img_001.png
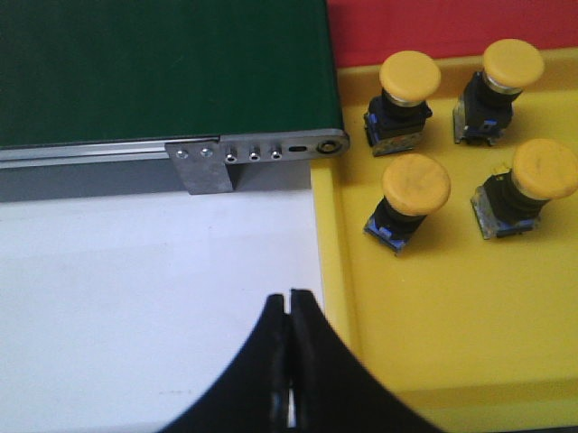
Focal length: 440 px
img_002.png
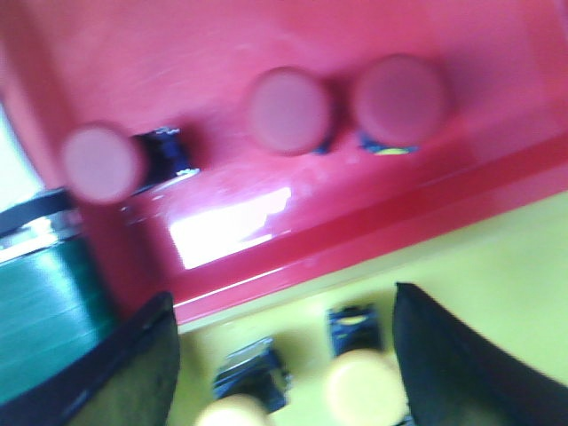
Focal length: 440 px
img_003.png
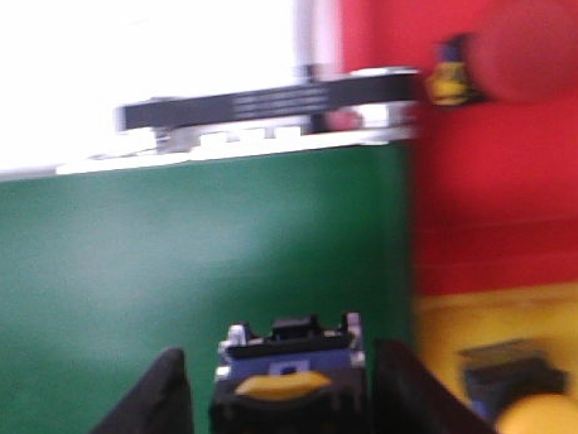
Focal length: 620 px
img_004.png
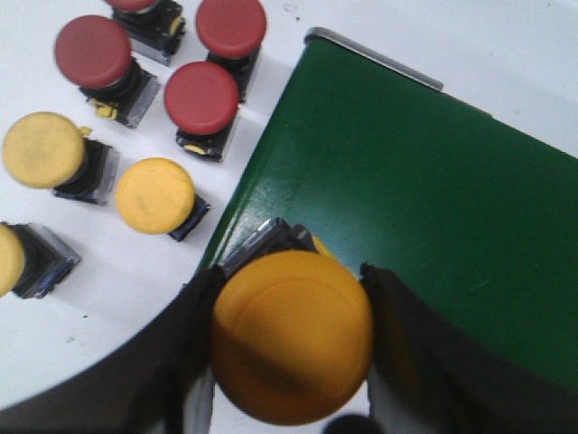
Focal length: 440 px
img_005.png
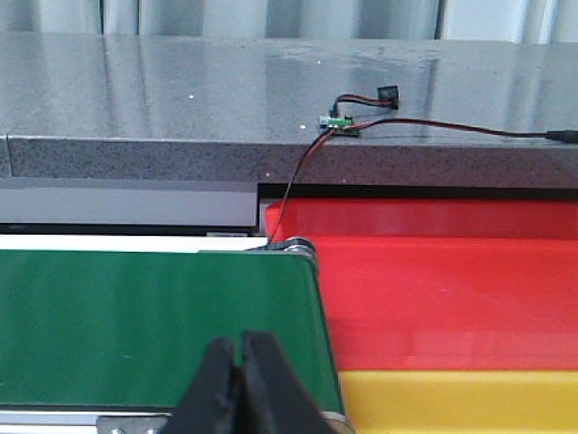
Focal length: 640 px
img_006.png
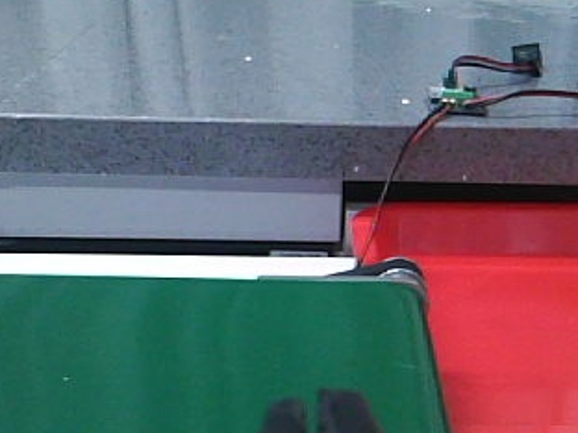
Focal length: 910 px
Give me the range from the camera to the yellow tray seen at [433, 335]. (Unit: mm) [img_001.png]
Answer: 288 millimeters
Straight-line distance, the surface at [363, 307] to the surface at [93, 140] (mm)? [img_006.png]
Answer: 247 millimeters
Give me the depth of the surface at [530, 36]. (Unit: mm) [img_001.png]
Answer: 391 millimeters
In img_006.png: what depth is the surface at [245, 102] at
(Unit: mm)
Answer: 603 millimeters
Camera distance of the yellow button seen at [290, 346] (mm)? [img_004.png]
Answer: 99 millimeters
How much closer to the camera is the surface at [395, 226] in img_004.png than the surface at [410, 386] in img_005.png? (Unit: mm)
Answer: 140 millimeters
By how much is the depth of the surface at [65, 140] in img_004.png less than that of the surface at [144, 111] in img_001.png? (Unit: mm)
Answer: 61 millimeters
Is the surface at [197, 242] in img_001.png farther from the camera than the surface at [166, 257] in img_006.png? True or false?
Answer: False
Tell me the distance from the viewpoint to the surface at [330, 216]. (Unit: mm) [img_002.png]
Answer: 266 millimeters
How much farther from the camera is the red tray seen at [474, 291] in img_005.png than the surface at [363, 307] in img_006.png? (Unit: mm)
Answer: 136 millimeters
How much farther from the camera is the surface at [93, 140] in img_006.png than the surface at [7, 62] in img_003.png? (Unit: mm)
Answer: 274 millimeters
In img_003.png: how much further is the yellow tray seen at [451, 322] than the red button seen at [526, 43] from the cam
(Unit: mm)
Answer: 82 millimeters
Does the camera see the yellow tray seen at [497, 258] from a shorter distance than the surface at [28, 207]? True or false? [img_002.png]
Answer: False
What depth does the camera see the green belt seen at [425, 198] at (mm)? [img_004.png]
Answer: 239 millimeters
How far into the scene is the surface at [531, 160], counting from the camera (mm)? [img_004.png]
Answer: 247 millimeters
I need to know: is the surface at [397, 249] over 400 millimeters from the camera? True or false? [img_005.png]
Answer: True
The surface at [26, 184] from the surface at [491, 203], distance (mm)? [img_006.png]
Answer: 302 millimeters
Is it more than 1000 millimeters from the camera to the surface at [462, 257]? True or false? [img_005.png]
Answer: False
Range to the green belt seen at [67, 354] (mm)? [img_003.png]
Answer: 233 millimeters
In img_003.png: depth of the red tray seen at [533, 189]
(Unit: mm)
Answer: 286 millimeters
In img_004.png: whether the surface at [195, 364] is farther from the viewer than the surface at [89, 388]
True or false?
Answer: True
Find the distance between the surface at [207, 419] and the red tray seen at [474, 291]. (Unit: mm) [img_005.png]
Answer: 477 millimeters
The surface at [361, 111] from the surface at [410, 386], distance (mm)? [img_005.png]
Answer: 345 millimeters
